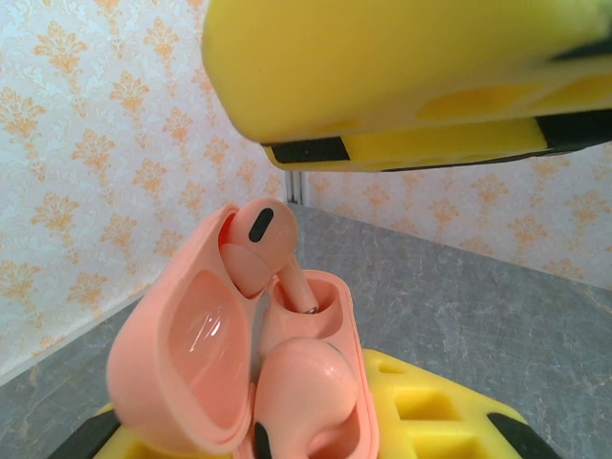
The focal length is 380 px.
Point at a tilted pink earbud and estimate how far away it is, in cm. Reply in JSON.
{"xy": [258, 239], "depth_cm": 8.0}
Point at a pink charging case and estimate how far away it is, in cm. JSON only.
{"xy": [191, 345], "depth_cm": 6.1}
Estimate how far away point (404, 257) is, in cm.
64.3
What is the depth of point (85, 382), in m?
0.444
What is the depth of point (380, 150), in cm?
7.9
